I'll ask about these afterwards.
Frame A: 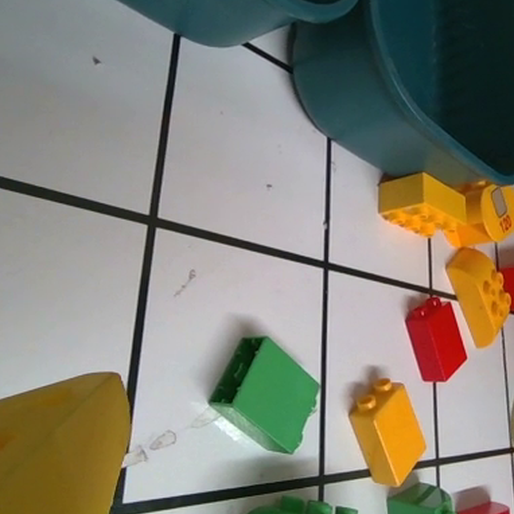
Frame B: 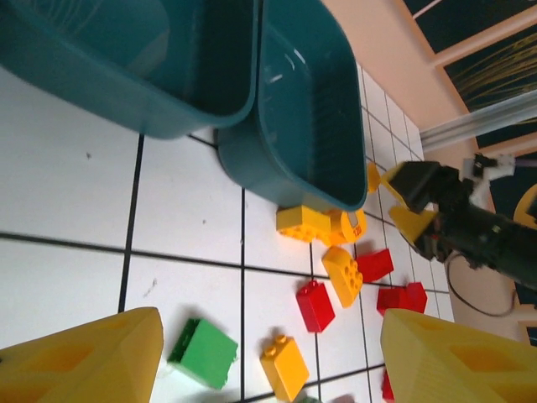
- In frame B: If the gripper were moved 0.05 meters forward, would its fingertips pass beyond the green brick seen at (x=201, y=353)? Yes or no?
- no
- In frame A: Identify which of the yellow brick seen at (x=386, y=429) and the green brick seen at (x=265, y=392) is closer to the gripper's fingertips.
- the green brick
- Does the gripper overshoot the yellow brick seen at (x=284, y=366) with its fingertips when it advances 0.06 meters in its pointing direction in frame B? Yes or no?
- no
